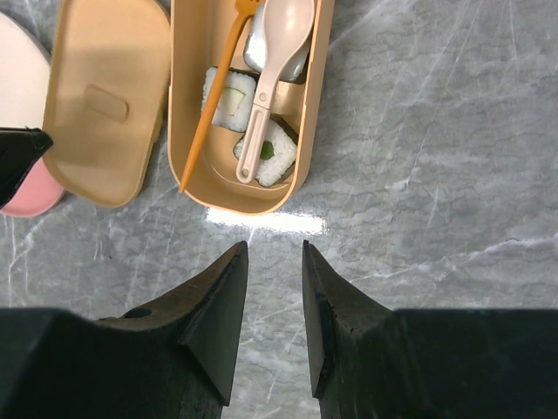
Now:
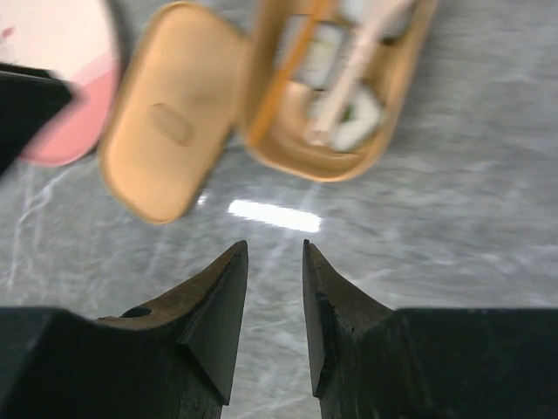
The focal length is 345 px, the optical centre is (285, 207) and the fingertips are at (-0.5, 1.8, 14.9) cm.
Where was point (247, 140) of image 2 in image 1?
[177, 183]
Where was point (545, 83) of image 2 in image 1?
[443, 104]
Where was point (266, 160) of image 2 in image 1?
[199, 201]
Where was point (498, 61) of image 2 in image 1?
[399, 88]
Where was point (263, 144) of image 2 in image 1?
[197, 182]
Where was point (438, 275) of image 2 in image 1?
[380, 287]
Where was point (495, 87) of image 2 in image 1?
[400, 112]
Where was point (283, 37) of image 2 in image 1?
[205, 87]
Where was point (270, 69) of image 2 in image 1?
[198, 116]
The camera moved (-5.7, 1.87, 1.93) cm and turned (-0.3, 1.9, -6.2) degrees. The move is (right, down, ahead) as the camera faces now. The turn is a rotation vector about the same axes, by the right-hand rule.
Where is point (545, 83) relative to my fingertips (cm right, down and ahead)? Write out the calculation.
Same point in image 1: (443, 104)
Lens distortion: small
Without the rotation = (443, 104) rotated by (0.3, -1.9, 6.2) degrees = (440, 120)
Parallax in x = 440 - 545 = -105 px
Pixels from centre = 440 - 285 = 155 px
Depth = (focal length * move right - pixels from centre * move ahead) / parallax = (345 * (-5.7) - 155 * 1.93) / (-105) = (-1966.5 - 299.15) / (-105) = -2265.65 / (-105) = 21.6 cm
Right of the camera ~ 16.5 cm
Down from the camera ~ -7.9 cm
Offset = (right, down, depth) - fingertips = (16.5, -7.9, 21.6) - (-0.5, 1.8, 14.9) = (17.0, -9.7, 6.7) cm
Between the fingers? no
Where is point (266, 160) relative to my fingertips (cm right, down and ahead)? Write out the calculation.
Same point in image 1: (199, 201)
Lens distortion: small
Without the rotation = (199, 201) rotated by (0.3, -1.9, 6.2) degrees = (188, 189)
Parallax in x = 188 - 266 = -78 px
Pixels from centre = 188 - 285 = -97 px
Depth = (focal length * move right - pixels from centre * move ahead) / parallax = (345 * (-5.7) - (-97) * 1.93) / (-78) = (-1966.5 - (-187.21)) / (-78) = -1779.29 / (-78) = 22.8 cm
Right of the camera = (x - centre x) * depth / focal length = (266 - 285) * 22.8 / 345 = -1.3 cm
Down from the camera = (y - centre y) * depth / focal length = (160 - 207) * 22.8 / 345 = -3.1 cm
Offset = (right, down, depth) - fingertips = (-1.3, -3.1, 22.8) - (-0.5, 1.8, 14.9) = (-0.8, -4.9, 7.9) cm
Between the fingers? no
